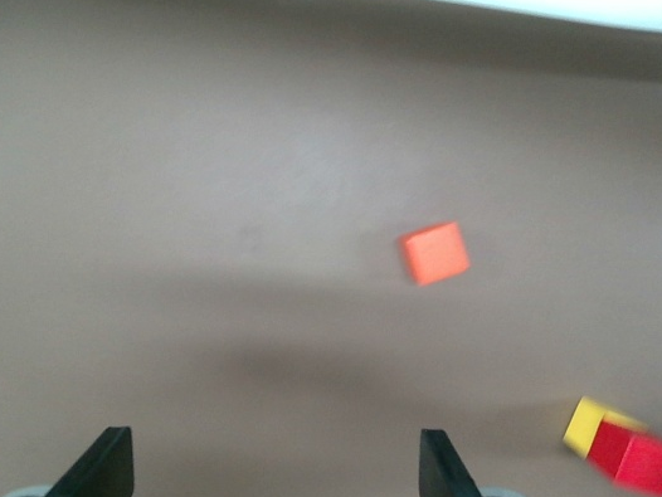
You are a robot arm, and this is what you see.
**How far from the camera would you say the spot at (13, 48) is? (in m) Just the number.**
0.50

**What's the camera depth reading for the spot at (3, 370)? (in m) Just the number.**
0.52

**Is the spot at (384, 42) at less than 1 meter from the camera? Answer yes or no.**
yes

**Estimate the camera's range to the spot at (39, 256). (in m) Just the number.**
0.52

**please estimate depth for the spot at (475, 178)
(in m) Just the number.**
0.54

